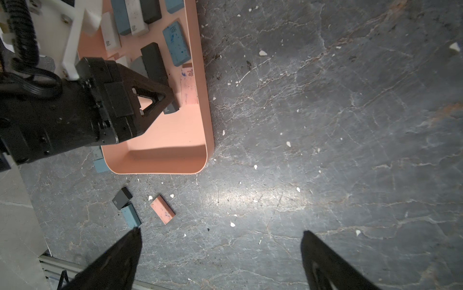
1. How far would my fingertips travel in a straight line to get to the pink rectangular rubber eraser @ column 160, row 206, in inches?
9.0 inches
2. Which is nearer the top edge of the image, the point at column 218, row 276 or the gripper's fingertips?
the gripper's fingertips
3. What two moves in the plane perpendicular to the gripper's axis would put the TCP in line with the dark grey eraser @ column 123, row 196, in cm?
19.8 centimetres to the left, 13.8 centimetres down
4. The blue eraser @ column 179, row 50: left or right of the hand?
left
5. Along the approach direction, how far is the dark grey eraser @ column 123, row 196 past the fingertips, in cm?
17.8 centimetres
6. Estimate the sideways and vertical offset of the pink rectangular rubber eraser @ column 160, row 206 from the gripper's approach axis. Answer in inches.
4.5 inches to the left, 5.1 inches down
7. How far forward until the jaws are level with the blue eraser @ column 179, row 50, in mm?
181 millimetres
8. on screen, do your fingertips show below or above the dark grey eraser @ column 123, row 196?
below
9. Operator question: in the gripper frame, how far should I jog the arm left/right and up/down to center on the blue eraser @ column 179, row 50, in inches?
2.4 inches to the left, 3.8 inches up
